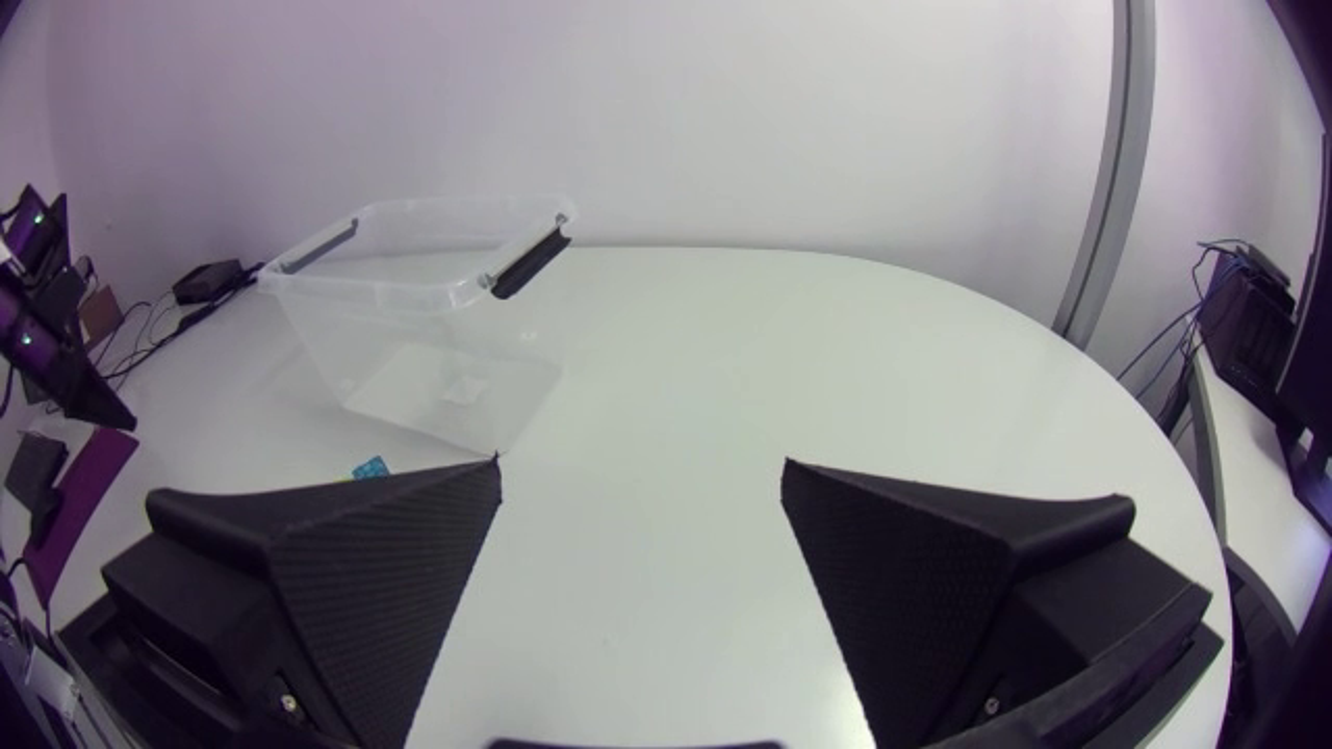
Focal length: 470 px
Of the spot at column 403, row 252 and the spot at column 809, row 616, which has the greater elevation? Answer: The spot at column 403, row 252.
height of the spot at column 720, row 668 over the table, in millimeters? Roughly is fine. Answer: 0 mm.
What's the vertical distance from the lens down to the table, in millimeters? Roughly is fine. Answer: 296 mm.
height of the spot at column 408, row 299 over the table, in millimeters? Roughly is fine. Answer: 173 mm.
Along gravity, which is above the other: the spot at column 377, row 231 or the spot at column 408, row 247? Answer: The spot at column 377, row 231.
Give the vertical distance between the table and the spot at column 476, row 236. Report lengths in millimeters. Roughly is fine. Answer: 140 mm.
